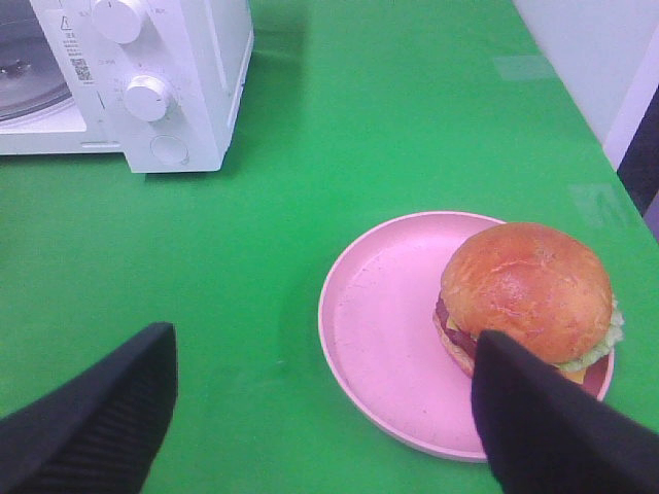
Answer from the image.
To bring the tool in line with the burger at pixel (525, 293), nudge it right.
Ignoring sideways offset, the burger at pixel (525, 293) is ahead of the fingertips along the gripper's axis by 15.3 cm.
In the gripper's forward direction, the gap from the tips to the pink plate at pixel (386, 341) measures 22.8 cm.
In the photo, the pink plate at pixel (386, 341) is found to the right of the gripper.
